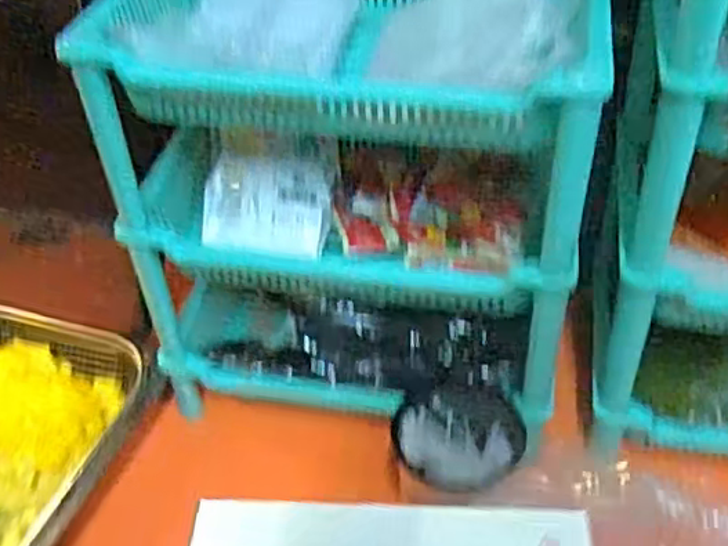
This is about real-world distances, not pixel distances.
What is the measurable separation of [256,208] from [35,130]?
0.467m

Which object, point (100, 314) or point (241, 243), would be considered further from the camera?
point (100, 314)

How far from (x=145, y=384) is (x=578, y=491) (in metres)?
0.352

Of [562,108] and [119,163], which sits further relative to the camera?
[119,163]

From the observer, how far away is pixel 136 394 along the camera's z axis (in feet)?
2.079

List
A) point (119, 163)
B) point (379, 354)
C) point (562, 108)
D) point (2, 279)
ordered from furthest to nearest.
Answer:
point (2, 279) → point (379, 354) → point (119, 163) → point (562, 108)

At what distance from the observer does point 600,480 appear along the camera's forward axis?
1.541 feet

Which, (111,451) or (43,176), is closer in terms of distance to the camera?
(111,451)

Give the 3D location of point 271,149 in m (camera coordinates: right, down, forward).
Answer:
(-0.067, -0.090, 0.594)

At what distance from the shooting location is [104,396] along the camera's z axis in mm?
672

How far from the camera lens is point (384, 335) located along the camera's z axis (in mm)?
666

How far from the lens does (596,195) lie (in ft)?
1.726

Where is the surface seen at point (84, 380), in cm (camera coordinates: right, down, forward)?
(-23.3, 9.0, 69.2)

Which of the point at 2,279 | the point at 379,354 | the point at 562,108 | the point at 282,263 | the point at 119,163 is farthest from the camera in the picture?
the point at 2,279

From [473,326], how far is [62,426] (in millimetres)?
330

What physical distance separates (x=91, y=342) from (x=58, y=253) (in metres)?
0.328

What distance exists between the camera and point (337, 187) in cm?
62.9

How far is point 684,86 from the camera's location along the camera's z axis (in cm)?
41.1

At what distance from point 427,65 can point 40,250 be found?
24.65 inches

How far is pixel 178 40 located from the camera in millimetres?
489

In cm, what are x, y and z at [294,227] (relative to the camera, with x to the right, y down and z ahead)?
(-4.9, -3.3, 58.6)

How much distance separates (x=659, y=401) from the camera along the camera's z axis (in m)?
0.629

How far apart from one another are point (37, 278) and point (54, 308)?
1.66 inches
